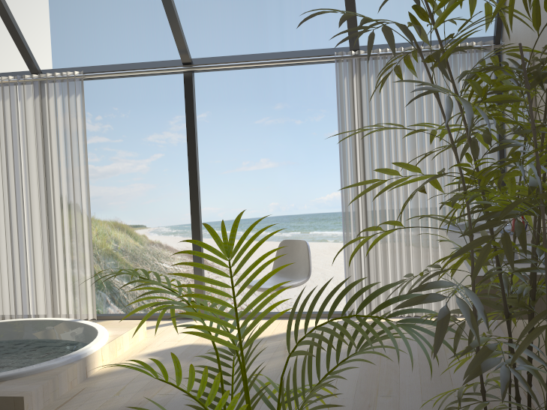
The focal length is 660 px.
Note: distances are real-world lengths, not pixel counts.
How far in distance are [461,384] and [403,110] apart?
2.19 meters

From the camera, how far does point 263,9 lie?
1547 centimetres

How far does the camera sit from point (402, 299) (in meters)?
1.57

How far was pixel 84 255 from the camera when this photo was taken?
5585 mm

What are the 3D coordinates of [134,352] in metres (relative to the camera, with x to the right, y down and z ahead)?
(-0.96, 1.02, 4.65)

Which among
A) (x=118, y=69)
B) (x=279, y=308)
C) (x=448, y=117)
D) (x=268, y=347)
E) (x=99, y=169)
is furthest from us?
(x=279, y=308)

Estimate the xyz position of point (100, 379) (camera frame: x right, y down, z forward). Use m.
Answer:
(-1.04, 1.06, 4.09)

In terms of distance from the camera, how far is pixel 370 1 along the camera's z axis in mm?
15111

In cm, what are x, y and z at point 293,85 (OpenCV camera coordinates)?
(46, -283, 1554)

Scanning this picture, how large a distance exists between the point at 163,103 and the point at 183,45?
33.6 feet

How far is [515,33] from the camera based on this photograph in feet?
14.3

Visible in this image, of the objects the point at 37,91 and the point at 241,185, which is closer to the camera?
the point at 37,91

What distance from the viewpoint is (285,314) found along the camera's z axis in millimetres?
5415

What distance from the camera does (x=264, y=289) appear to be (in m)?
4.76

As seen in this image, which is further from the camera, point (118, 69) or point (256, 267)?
point (256, 267)

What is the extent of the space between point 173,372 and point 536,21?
3440 mm

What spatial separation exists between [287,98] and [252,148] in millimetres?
1433

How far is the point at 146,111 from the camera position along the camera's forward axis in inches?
600

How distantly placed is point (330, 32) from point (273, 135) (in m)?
2.74

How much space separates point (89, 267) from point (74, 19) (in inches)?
409

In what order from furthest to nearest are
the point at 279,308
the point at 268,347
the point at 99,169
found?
1. the point at 279,308
2. the point at 99,169
3. the point at 268,347

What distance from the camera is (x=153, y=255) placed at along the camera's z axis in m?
15.4
